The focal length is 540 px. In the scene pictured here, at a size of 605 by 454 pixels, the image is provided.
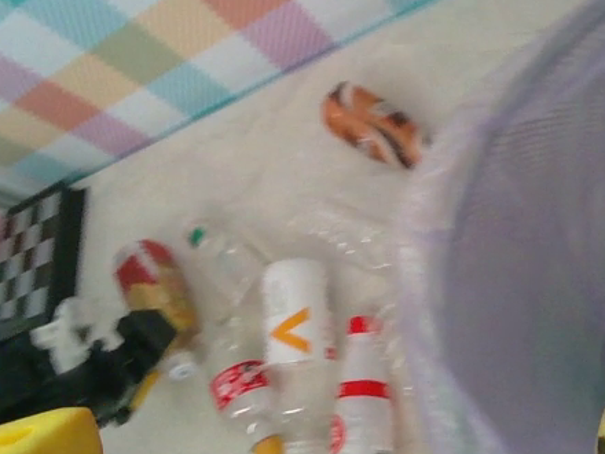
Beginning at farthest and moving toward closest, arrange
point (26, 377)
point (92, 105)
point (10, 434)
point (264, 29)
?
point (92, 105) > point (264, 29) > point (26, 377) > point (10, 434)

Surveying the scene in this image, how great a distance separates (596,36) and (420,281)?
117 mm

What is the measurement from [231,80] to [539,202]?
59.5 centimetres

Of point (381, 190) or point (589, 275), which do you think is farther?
point (381, 190)

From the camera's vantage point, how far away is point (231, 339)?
629 millimetres

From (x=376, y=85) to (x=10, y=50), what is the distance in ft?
1.507

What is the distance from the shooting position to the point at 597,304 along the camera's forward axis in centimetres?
33.9

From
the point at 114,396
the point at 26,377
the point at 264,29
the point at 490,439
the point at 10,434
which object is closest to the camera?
the point at 10,434

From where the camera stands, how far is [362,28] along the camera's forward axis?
67.1 centimetres

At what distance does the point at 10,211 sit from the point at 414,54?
2.474 feet

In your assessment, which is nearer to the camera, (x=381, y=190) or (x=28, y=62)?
(x=381, y=190)

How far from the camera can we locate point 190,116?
829 millimetres

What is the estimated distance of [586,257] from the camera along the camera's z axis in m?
0.291

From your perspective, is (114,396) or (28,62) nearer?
(114,396)

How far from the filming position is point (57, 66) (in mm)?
725

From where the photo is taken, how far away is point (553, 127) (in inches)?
8.24

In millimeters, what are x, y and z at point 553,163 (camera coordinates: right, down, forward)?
(106, -27, 220)

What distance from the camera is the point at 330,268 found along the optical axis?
0.575 meters

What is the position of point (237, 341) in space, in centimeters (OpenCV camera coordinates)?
(-7.4, 13.1, 62.3)

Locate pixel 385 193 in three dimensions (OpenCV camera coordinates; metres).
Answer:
(0.088, -0.035, 0.562)

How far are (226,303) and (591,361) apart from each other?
0.415m

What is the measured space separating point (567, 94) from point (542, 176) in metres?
0.035

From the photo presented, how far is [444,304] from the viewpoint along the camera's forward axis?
0.581 feet
